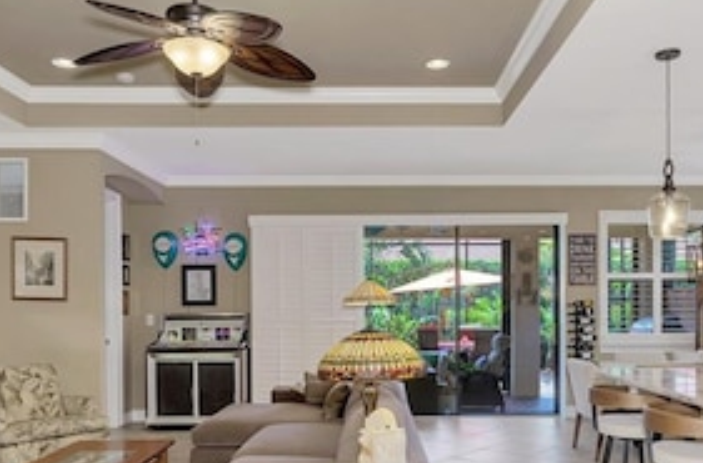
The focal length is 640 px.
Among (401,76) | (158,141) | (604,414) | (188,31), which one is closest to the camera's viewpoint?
(188,31)

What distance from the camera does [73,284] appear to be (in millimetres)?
5500

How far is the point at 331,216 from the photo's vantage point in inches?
291

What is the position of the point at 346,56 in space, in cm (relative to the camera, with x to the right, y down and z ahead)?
(-3, -116, 451)

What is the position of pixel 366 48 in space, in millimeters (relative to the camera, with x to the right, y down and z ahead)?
(106, -1173, 4370)

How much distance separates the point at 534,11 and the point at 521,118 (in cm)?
128

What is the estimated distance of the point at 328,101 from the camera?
5204mm

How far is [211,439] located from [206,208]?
3.50 metres

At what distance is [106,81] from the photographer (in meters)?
5.03

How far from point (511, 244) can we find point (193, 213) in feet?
14.3

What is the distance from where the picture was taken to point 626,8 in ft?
10.2

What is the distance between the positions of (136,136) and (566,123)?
3541 millimetres

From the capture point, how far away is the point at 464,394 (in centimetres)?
788

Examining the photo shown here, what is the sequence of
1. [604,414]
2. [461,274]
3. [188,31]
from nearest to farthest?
1. [188,31]
2. [604,414]
3. [461,274]

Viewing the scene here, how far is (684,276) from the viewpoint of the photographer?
726cm

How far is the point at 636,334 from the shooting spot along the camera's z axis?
7.23 m

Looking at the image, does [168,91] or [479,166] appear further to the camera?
[479,166]

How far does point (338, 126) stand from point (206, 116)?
3.47 feet

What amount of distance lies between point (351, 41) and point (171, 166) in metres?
3.23

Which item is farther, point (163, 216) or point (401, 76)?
point (163, 216)

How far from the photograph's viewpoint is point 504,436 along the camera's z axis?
6123 millimetres

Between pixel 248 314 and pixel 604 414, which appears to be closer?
pixel 604 414

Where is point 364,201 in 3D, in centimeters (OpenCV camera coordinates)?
(15, -30, 742)
